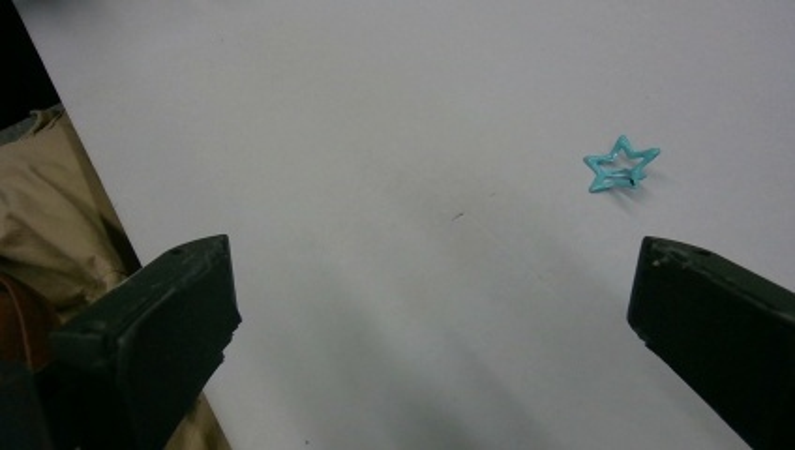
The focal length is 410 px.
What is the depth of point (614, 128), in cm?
19.2
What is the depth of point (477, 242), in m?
0.168
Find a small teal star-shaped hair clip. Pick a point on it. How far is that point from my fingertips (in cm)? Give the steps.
Where the fingertips would meet: pixel (429, 248), depth ≈ 11.2 cm
Small teal star-shaped hair clip: pixel (625, 177), depth ≈ 17.3 cm
Ahead = object depth − fingertip depth = 17.3 − 11.2 = 6.1 cm
Right of the fingertips ≈ 8.9 cm
Down from the fingertips ≈ -2.7 cm
Distance = √(ahead² + right² + down²) = √(6.1² + 8.9² + (-2.7)²) = 11.1 cm
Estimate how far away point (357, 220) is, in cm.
18.1
